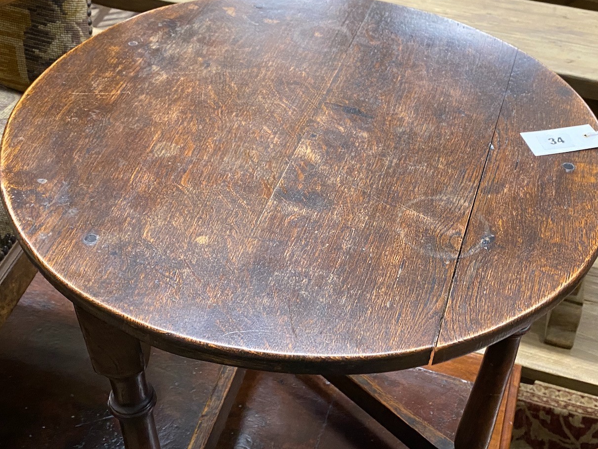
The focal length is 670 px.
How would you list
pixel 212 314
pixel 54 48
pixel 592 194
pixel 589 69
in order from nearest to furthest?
pixel 212 314, pixel 592 194, pixel 54 48, pixel 589 69

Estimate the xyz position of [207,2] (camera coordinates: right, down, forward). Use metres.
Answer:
(-0.15, -0.38, 1.17)

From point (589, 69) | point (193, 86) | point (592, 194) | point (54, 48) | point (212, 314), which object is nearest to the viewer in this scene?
point (212, 314)

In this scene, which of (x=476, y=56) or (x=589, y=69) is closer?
(x=476, y=56)

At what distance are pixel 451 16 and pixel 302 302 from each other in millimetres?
1152

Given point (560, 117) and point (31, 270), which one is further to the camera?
point (31, 270)

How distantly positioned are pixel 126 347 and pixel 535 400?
1.40 m

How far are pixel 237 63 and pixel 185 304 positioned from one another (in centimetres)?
48

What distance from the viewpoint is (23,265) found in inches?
42.6

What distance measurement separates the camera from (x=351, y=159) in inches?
33.3

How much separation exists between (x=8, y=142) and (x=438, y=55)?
63cm

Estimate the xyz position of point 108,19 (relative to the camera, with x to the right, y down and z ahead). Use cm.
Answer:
(-86, -93, 315)

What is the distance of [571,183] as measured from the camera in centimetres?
81

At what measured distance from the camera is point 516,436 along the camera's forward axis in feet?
5.57

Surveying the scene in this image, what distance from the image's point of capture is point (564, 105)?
94cm

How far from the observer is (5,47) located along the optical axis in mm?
1208

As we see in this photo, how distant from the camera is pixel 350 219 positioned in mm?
759

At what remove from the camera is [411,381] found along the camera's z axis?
4.63 feet

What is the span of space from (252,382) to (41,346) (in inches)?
18.1

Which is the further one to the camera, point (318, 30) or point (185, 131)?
point (318, 30)

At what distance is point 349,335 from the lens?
2.07 feet

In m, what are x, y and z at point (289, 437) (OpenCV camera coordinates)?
(-0.02, 0.42, 1.30)

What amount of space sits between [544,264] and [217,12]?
713 millimetres
